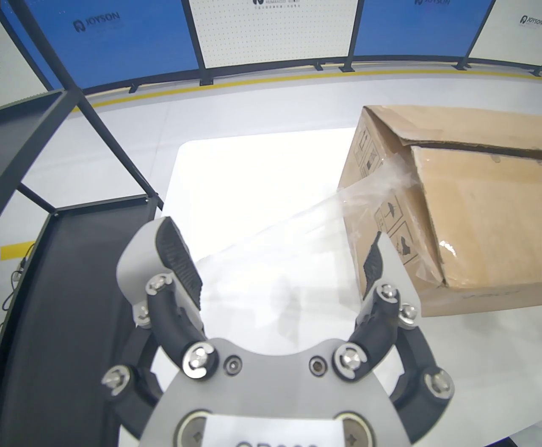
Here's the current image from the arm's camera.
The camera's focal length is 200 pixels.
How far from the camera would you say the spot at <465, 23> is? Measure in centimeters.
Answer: 173.7 cm
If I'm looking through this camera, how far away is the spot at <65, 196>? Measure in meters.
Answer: 1.100 m
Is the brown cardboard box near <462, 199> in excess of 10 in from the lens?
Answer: Nope
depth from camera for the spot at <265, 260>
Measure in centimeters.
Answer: 32.2 cm
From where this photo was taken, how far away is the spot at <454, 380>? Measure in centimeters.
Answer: 22.6 cm
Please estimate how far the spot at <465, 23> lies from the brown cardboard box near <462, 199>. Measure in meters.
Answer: 3.141 m
